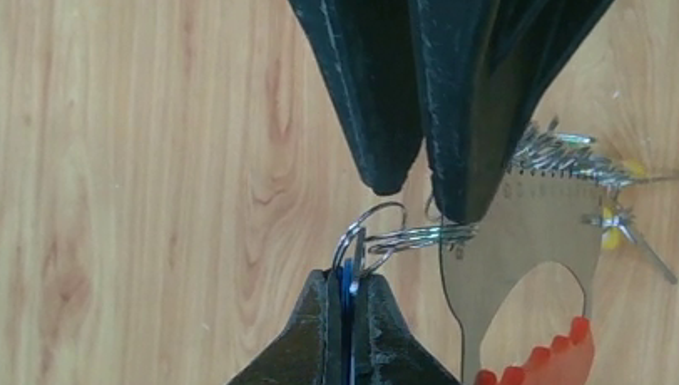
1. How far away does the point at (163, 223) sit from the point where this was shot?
Estimated at 0.501m.
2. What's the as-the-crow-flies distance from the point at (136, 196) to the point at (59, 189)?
roughly 0.083m
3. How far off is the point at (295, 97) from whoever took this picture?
The depth is 0.446m.
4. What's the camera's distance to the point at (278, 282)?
Maybe 0.451m.
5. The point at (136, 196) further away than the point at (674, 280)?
yep
